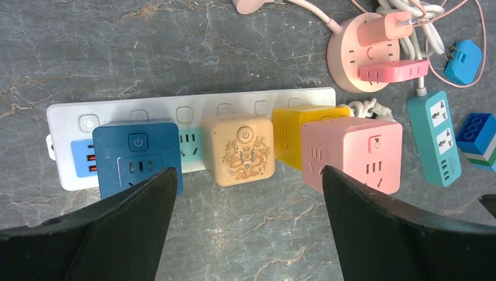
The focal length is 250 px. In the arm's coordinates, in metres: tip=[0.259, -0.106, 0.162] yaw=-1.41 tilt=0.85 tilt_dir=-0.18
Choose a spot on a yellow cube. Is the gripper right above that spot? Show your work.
Yellow cube: pixel (290, 117)
Spot straight below the gripper: (221, 156)
Offset right in the image ≈ 0.075 m
Offset up in the image ≈ 0.032 m
Image right, in the arm's axes = (cos(yaw), sin(yaw)) = (cos(-1.41), sin(-1.41)) = (0.160, -0.987)
Image up, in the arm's axes = (-sin(yaw), cos(yaw)) = (0.987, 0.160)
Move = offset right × image right + offset up × image up = 0.075 × (0.160, -0.987) + 0.032 × (0.987, 0.160) = (0.044, -0.069) m
New position = tip + move = (0.259, -0.106) + (0.044, -0.069) = (0.303, -0.175) m
Distance to move = √(0.044² + (-0.069)²) = 0.082 m
Lined up (within 0.02 m)? 0.082 ≥ 0.02, so no
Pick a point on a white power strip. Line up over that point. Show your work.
White power strip: pixel (75, 118)
Spot straight below the gripper: (221, 156)
Offset right in the image ≈ -0.115 m
Offset up in the image ≈ 0.033 m
Image right, in the arm's axes = (cos(yaw), sin(yaw)) = (cos(-1.41), sin(-1.41)) = (0.160, -0.987)
Image up, in the arm's axes = (-sin(yaw), cos(yaw)) = (0.987, 0.160)
Move = offset right × image right + offset up × image up = -0.115 × (0.160, -0.987) + 0.033 × (0.987, 0.160) = (0.014, 0.119) m
New position = tip + move = (0.259, -0.106) + (0.014, 0.119) = (0.273, 0.013) m
Distance to move = √(0.014² + 0.119²) = 0.120 m
Lined up before the move (within 0.02 m)? 0.120 ≥ 0.02, so no
